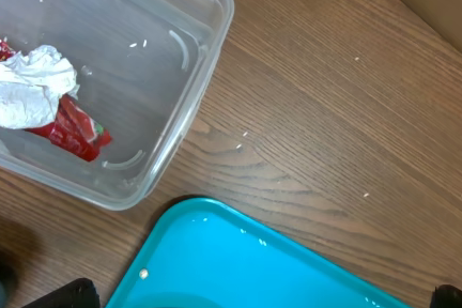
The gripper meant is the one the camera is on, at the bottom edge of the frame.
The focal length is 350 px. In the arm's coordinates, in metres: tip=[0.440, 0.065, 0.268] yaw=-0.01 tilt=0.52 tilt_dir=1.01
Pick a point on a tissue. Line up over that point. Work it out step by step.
Tissue: pixel (9, 90)
Going straight down, the gripper lands at: (187, 203)
Offset right in the picture: about -0.138 m
Offset up in the picture: about 0.094 m
Picture right, in the arm's axes = (cos(yaw), sin(yaw)) = (cos(-0.01), sin(-0.01)) = (1.000, -0.010)
Picture up, in the arm's axes = (-sin(yaw), cos(yaw)) = (0.010, 1.000)
Move = offset right * picture right + offset up * picture up = -0.138 * (1.000, -0.010) + 0.094 * (0.010, 1.000) = (-0.137, 0.095) m
Target = tip + move = (0.440, 0.065) + (-0.137, 0.095) = (0.303, 0.160) m
Distance to move = sqrt((-0.137)^2 + 0.095^2) = 0.167 m
Lined up already (within 0.02 m)? 0.167 >= 0.02, so no
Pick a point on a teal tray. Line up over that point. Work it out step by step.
Teal tray: pixel (236, 279)
Going straight down, the gripper lands at: (187, 203)
Offset right in the picture: about 0.053 m
Offset up in the picture: about -0.083 m
Picture right, in the arm's axes = (cos(yaw), sin(yaw)) = (cos(-0.01), sin(-0.01)) = (1.000, -0.010)
Picture up, in the arm's axes = (-sin(yaw), cos(yaw)) = (0.010, 1.000)
Move = offset right * picture right + offset up * picture up = 0.053 * (1.000, -0.010) + (-0.083) * (0.010, 1.000) = (0.052, -0.084) m
Target = tip + move = (0.440, 0.065) + (0.052, -0.084) = (0.492, -0.019) m
Distance to move = sqrt(0.052^2 + (-0.084)^2) = 0.099 m
Lined up already (within 0.02 m)? 0.099 >= 0.02, so no
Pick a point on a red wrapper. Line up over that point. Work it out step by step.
Red wrapper: pixel (75, 132)
Going straight down, the gripper lands at: (187, 203)
Offset right in the picture: about -0.097 m
Offset up in the picture: about 0.065 m
Picture right, in the arm's axes = (cos(yaw), sin(yaw)) = (cos(-0.01), sin(-0.01)) = (1.000, -0.010)
Picture up, in the arm's axes = (-sin(yaw), cos(yaw)) = (0.010, 1.000)
Move = offset right * picture right + offset up * picture up = -0.097 * (1.000, -0.010) + 0.065 * (0.010, 1.000) = (-0.096, 0.066) m
Target = tip + move = (0.440, 0.065) + (-0.096, 0.066) = (0.344, 0.131) m
Distance to move = sqrt((-0.096)^2 + 0.066^2) = 0.116 m
Lined up already (within 0.02 m)? 0.116 >= 0.02, so no
